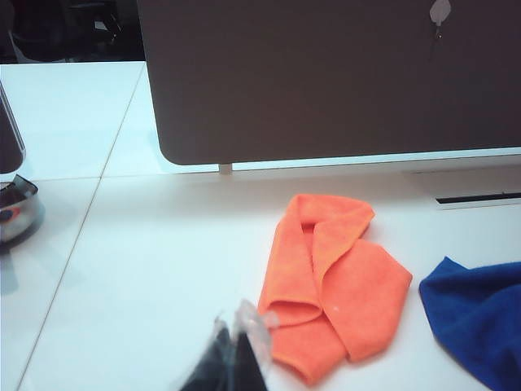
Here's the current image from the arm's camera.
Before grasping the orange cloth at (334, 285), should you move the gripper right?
Yes
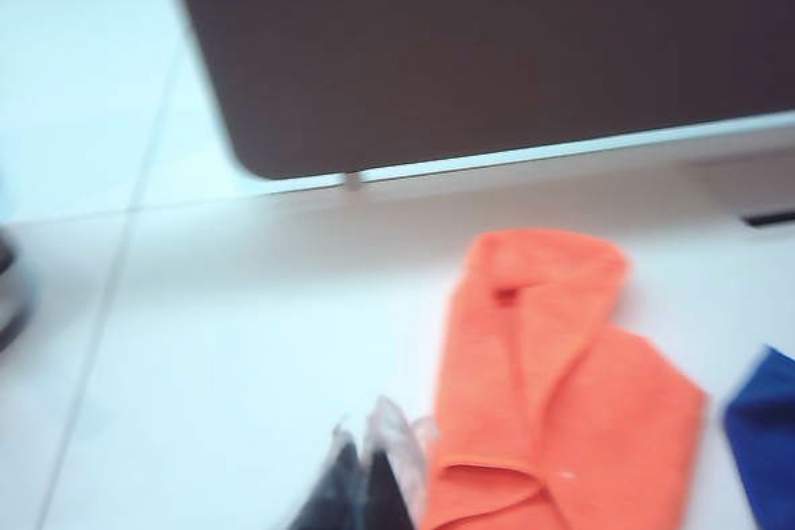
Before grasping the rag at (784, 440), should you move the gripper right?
Yes
